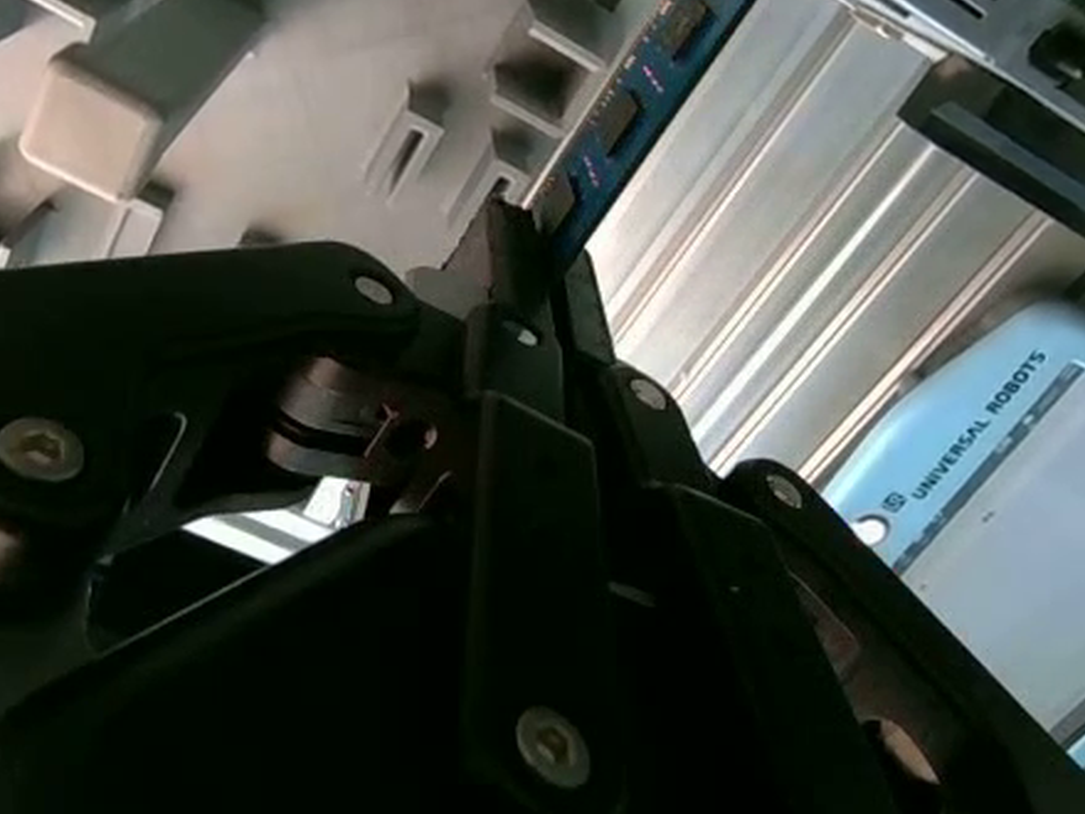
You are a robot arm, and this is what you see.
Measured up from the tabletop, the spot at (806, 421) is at 0 mm.
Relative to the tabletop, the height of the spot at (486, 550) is 300 mm.
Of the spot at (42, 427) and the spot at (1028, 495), the spot at (1028, 495) is lower.
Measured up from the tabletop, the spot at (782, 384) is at 0 mm.
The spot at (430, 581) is 299 mm above the tabletop.
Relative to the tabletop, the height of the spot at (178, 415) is 283 mm.
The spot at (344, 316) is 267 mm above the tabletop.
